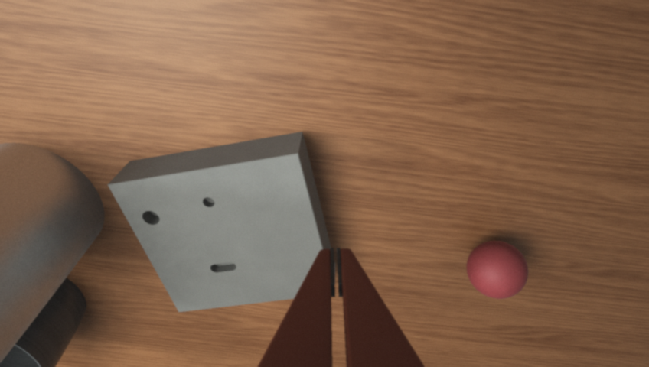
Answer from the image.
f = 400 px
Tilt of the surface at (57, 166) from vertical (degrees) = 2
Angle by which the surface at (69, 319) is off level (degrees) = 85
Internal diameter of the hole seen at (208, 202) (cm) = 0.7
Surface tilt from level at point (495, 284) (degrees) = 24
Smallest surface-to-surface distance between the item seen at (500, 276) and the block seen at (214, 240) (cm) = 9.4
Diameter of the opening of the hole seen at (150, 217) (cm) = 1.1
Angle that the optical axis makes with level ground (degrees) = 58
